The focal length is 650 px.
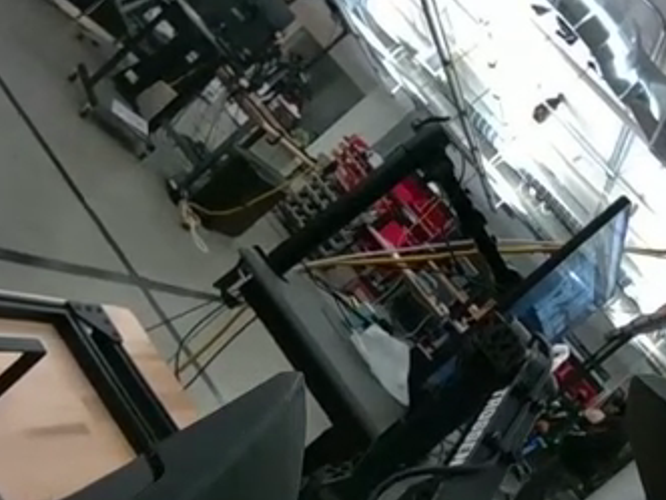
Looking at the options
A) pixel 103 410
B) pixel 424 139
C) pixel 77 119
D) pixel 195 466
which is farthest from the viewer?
pixel 77 119

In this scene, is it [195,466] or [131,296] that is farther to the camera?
[131,296]

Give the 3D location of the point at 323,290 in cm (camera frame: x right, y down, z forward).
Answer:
(-1.5, 8.5, 136.0)

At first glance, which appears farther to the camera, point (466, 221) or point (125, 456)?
point (466, 221)

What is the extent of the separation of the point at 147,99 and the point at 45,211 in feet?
6.148

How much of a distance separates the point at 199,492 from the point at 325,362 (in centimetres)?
100.3

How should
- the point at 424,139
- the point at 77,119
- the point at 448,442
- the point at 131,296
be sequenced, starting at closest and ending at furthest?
1. the point at 448,442
2. the point at 424,139
3. the point at 131,296
4. the point at 77,119

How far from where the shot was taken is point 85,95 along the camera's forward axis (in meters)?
4.723

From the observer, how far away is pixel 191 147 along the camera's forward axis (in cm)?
507.1

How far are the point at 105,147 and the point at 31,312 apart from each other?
3.842m

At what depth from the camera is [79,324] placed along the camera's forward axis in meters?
0.822

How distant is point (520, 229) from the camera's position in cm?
490.4

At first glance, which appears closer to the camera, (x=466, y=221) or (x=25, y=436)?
(x=25, y=436)

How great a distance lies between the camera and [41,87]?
423.7 centimetres

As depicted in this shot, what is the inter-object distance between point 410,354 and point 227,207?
3.646 m

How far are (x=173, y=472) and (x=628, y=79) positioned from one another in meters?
4.147

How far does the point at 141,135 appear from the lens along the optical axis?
15.293 feet

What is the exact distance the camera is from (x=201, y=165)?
16.011ft

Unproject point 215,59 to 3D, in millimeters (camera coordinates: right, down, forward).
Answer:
(-776, -1283, 4601)

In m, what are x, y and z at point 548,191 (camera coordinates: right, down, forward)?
(1.616, -0.435, 4.741)

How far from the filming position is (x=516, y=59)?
15.392ft

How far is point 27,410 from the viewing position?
0.664 m

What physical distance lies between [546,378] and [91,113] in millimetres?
4426
